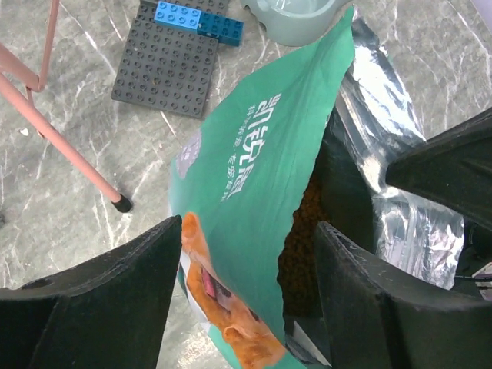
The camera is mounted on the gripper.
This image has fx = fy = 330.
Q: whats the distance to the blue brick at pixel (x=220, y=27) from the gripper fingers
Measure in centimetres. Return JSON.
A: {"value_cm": 43.3}
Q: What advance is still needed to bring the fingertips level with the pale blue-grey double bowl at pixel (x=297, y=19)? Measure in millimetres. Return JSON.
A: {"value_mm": 427}
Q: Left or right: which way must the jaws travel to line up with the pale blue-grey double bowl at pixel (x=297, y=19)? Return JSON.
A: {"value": "right"}
